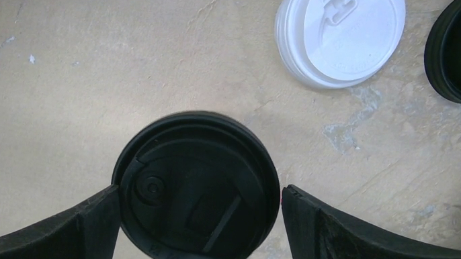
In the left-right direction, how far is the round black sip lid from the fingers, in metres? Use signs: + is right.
-0.002
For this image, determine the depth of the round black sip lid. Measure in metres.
0.136
